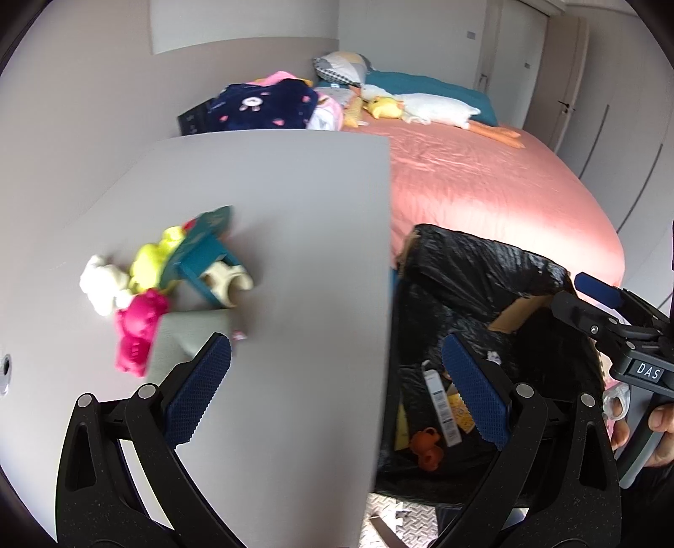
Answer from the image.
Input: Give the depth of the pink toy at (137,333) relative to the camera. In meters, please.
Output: 0.136
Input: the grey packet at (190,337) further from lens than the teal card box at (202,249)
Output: no
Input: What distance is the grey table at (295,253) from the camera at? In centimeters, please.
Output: 22.9
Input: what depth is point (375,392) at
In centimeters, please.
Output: 15.6
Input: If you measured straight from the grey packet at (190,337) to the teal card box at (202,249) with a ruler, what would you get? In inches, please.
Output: 2.4
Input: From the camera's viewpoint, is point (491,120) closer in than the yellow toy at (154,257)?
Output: no
